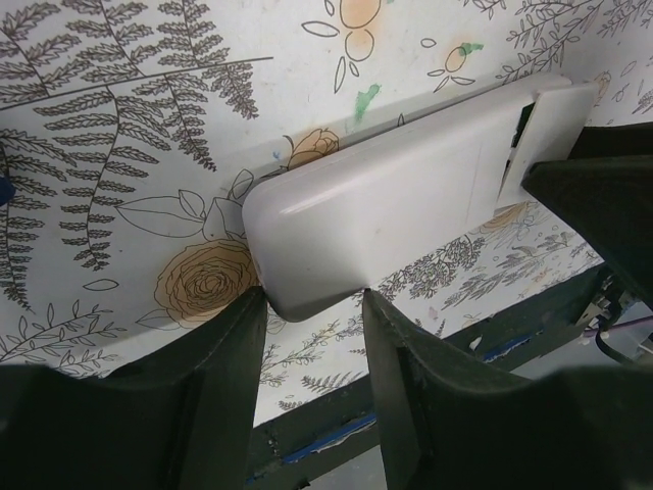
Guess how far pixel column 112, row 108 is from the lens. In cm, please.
9.5

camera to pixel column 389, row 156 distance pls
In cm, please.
11.9

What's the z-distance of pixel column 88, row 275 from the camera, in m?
0.117

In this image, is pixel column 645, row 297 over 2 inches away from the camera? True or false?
True

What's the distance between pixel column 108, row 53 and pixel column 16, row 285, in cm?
6.8

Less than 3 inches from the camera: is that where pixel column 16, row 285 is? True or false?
False

